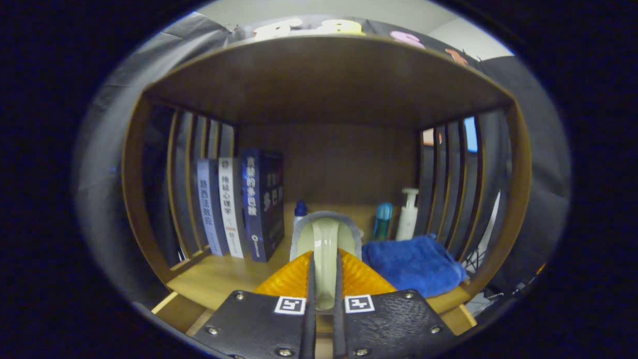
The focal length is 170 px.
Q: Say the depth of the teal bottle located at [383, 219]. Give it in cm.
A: 34.7 cm
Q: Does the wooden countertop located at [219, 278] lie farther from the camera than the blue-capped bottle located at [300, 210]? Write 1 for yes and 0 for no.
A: 0
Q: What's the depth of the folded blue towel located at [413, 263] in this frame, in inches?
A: 8.5 in
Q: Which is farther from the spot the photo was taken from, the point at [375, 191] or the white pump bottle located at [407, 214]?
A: the point at [375, 191]
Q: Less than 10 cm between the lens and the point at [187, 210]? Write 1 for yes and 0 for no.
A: 0
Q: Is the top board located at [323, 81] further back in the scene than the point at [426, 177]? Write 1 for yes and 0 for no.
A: 0
